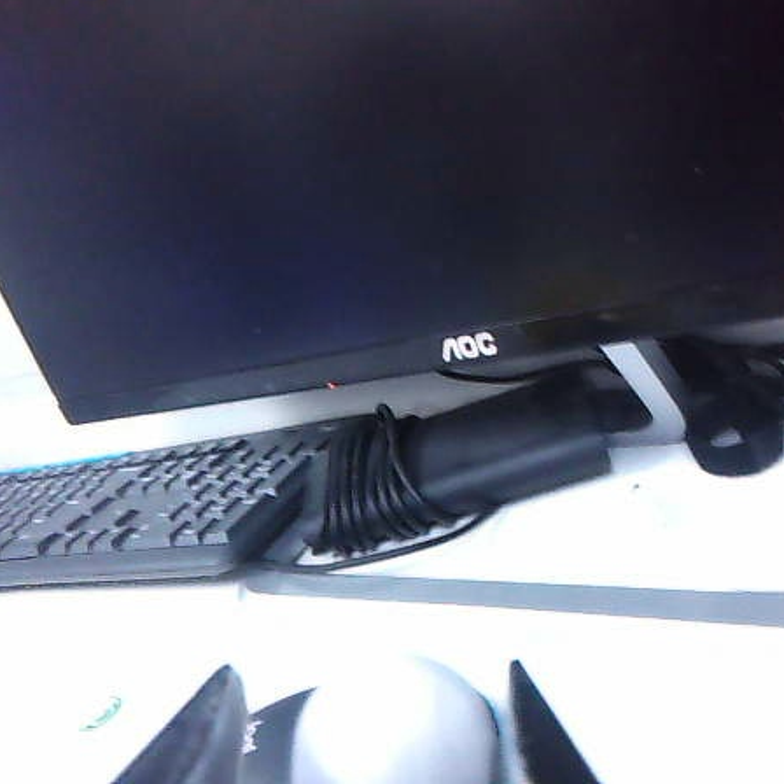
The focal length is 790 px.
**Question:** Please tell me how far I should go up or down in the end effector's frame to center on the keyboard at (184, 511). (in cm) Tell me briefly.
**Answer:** Move 20.5 cm down.

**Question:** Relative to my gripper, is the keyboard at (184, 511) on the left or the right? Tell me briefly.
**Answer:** Confirmed: left.

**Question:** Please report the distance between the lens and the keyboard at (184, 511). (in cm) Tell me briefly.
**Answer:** 41.9 cm or so.

